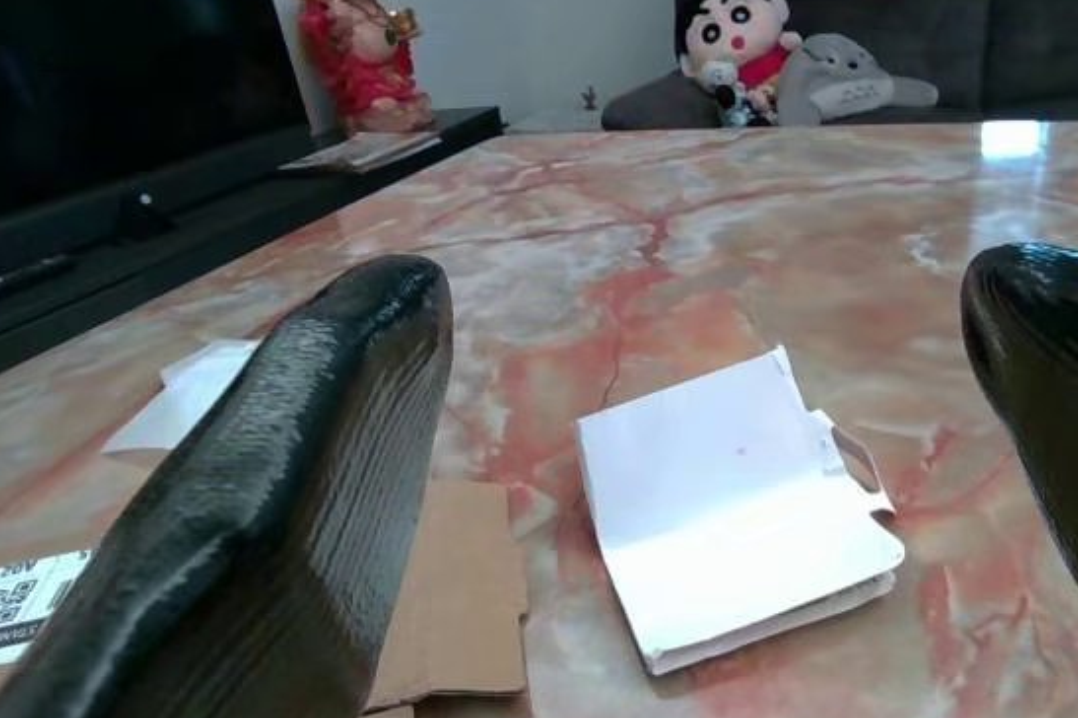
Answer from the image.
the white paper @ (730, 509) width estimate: 4.2 in
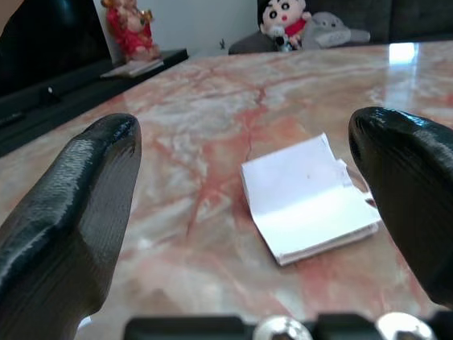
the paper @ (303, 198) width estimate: 3.6 in
